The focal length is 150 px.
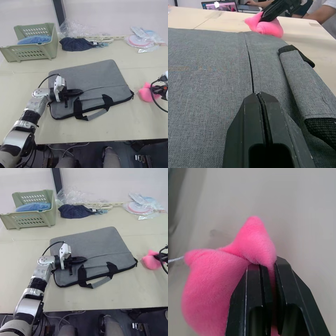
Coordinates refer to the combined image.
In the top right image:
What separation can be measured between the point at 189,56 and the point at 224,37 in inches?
2.92

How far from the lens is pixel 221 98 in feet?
0.378

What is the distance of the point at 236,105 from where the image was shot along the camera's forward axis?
111mm

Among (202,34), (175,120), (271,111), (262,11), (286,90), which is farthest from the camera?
(262,11)

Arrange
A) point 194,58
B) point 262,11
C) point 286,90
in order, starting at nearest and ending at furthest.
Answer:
1. point 286,90
2. point 194,58
3. point 262,11

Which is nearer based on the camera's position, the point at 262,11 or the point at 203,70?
the point at 203,70

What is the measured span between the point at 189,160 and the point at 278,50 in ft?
0.518

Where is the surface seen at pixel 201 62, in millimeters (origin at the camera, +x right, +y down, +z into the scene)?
(-50, -22, 152)

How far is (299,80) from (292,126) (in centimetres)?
6.4

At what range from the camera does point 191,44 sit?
18.9 centimetres

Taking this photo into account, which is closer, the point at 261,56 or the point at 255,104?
the point at 255,104

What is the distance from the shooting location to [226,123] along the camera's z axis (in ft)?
0.324

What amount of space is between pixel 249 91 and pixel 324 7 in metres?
0.938

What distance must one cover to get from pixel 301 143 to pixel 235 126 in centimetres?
2.8

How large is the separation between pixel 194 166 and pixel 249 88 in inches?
2.49

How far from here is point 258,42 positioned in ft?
0.689

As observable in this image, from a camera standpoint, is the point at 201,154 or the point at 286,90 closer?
the point at 201,154

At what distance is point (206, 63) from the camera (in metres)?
0.151

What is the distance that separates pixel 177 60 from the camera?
15.1cm

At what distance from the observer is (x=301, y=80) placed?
12.4cm

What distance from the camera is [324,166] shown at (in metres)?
0.075

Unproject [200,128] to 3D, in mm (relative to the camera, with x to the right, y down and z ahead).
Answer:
(-32, 28, 94)

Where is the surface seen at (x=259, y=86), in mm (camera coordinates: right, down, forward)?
(6, 2, 121)
